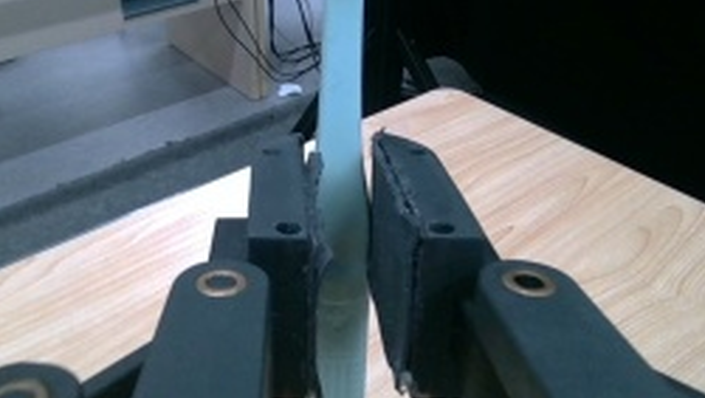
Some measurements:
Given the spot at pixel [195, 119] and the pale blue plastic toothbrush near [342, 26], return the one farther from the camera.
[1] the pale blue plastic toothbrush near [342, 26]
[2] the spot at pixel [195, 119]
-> [2] the spot at pixel [195, 119]
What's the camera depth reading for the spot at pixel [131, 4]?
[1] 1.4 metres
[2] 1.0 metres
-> [1] 1.4 metres
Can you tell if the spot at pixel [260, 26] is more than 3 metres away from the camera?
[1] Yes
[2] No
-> [2] No
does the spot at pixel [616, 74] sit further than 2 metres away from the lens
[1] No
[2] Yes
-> [1] No
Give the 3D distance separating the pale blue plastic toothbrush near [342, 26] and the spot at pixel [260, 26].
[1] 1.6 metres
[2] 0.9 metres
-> [1] 1.6 metres
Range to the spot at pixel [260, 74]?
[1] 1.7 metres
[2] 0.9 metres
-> [1] 1.7 metres
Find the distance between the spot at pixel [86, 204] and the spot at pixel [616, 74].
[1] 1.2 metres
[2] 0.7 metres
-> [1] 1.2 metres
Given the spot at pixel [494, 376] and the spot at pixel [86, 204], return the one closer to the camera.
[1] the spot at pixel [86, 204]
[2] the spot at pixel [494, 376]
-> [2] the spot at pixel [494, 376]
